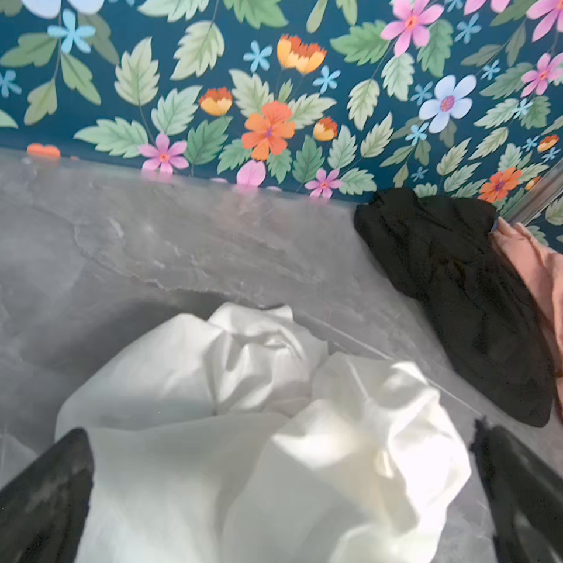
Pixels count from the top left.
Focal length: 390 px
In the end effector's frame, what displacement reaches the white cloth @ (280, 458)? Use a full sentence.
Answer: In gripper coordinates, the offset from the fingertips to the white cloth is 4 millimeters left, 108 millimeters down and 74 millimeters forward.
